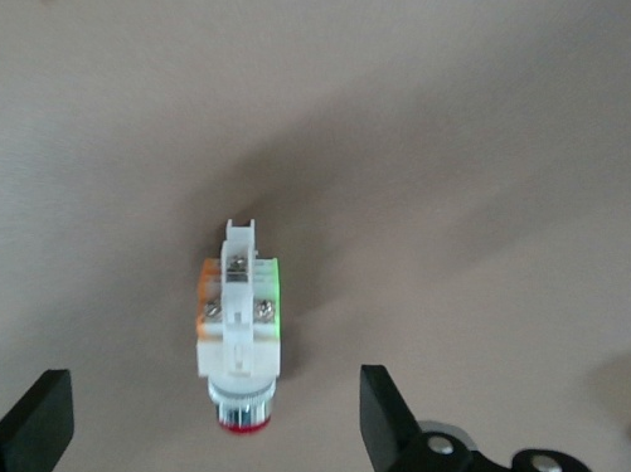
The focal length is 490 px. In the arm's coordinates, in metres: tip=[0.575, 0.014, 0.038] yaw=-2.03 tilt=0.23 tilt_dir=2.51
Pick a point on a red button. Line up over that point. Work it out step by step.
Red button: at (238, 326)
Going straight down, the gripper lands at: (221, 360)
Gap right in the picture ≈ 0.005 m
Gap up in the picture ≈ 0.014 m
Picture right, in the arm's axes = (cos(yaw), sin(yaw)) = (cos(-2.03), sin(-2.03)) = (-0.443, -0.896)
Picture up, in the arm's axes = (-sin(yaw), cos(yaw)) = (0.896, -0.443)
Move = gap right × picture right + gap up × picture up = 0.005 × (-0.443, -0.896) + 0.014 × (0.896, -0.443) = (0.010, -0.011) m
Target = tip + move = (0.575, 0.014) + (0.010, -0.011) = (0.585, 0.003) m
Distance to move = √(0.010² + (-0.011)²) = 0.015 m
Lined up before the move (within 0.02 m)? 0.015 < 0.02, so yes
